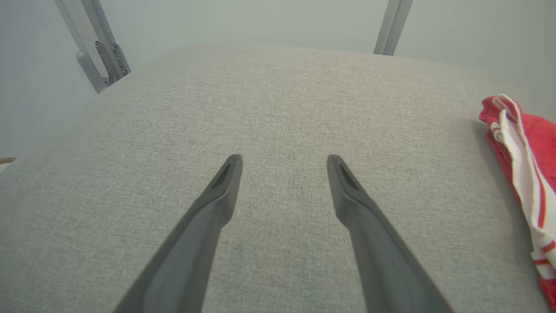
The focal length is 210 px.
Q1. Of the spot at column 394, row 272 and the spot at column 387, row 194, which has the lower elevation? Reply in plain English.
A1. Of the spot at column 394, row 272 and the spot at column 387, row 194, the spot at column 387, row 194 is lower.

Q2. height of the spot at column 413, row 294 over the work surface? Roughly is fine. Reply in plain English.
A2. Measured up from the work surface, the spot at column 413, row 294 is at 4 in.

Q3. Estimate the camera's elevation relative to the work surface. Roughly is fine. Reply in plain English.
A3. The camera is 6 in above the work surface.

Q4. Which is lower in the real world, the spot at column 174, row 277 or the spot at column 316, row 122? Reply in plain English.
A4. The one that's lower is the spot at column 316, row 122.

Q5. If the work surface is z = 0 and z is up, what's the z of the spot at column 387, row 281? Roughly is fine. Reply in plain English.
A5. The spot at column 387, row 281 is 4 in above the work surface.

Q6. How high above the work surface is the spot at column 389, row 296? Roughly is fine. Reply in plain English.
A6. Relative to the work surface, the height of the spot at column 389, row 296 is 4 in.

